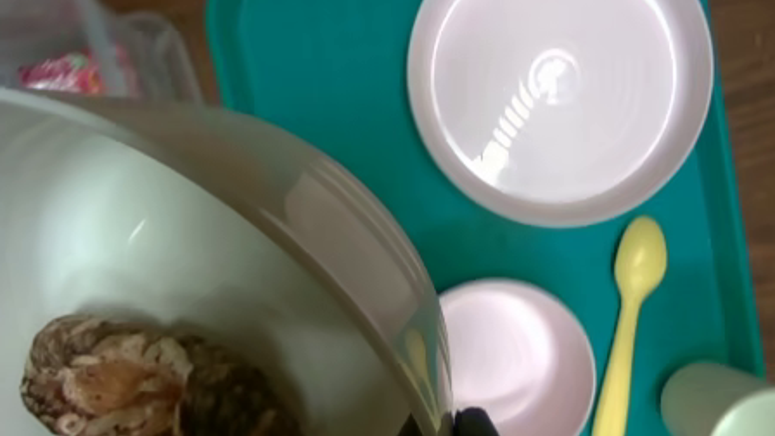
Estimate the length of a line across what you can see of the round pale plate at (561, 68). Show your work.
Real size ≈ 18.5 cm
Opposite edges: (409, 73), (711, 73)
Size in pixels = 711 − 409 = 302 px
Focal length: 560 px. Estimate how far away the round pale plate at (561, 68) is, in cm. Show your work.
Depth = focal length × real size ÷ size in pixels = 560 × 18.5 ÷ 302 = 34.3 cm
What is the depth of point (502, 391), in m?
0.358
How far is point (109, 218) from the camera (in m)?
0.129
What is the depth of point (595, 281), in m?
0.370
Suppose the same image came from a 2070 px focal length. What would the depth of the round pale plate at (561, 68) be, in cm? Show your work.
Depth = focal length × real size ÷ size in pixels = 2070 × 18.5 ÷ 302 = 126.8 cm
